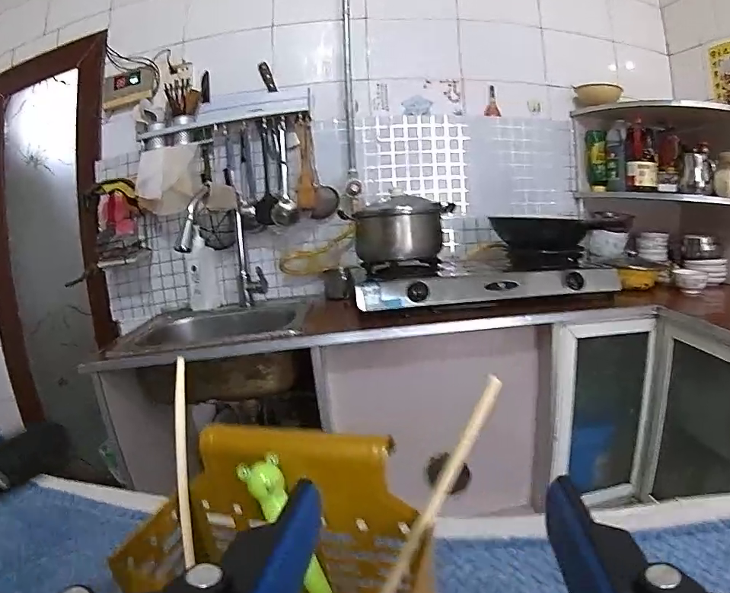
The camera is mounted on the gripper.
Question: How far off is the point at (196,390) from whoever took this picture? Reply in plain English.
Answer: By my estimate, the point at (196,390) is 1.13 m from the camera.

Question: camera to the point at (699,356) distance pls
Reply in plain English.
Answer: The point at (699,356) is at a depth of 0.92 m.

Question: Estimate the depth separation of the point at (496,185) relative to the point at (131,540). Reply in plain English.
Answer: Behind the point at (131,540), at a greater camera distance, sits the point at (496,185), by 1.40 m.

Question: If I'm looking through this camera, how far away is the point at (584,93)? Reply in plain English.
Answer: The point at (584,93) sits 1.46 m from the camera.

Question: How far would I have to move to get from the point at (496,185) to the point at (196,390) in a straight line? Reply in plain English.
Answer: The 3D distance between the point at (496,185) and the point at (196,390) comes to 1.18 m.

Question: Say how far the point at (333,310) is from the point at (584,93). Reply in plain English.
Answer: The actual distance between the point at (333,310) and the point at (584,93) is close to 1.17 m.

